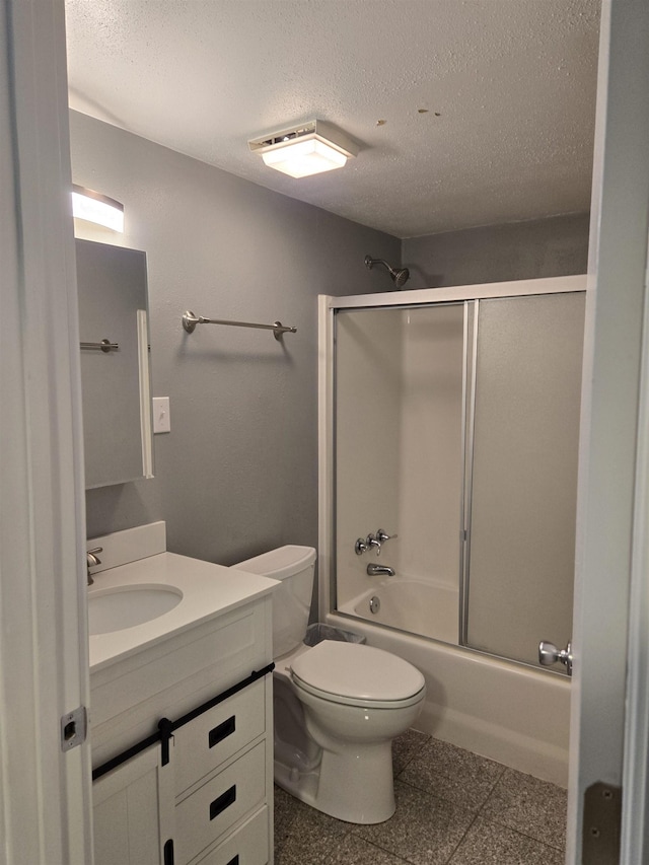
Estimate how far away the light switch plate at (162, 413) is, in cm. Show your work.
Opposite edges: (161, 396), (162, 434)
Real size ≈ 13.2 cm
Size in pixels = sqrt((162 - 161)^2 + (434 - 396)^2) = 38 px
Focal length ≈ 590 px
Depth = focal length * real size / size in pixels = 590 * 13.2 / 38 = 204.9 cm
